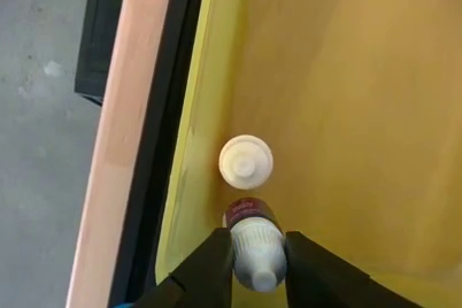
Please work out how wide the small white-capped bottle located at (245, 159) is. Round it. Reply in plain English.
Side to side, the width of the small white-capped bottle located at (245, 159) is about 2 centimetres.

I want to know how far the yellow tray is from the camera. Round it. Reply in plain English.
The depth of the yellow tray is 14 centimetres.

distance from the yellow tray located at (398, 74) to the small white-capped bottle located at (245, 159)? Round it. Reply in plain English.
The small white-capped bottle located at (245, 159) lies at a distance from the yellow tray located at (398, 74) of about 7 centimetres.

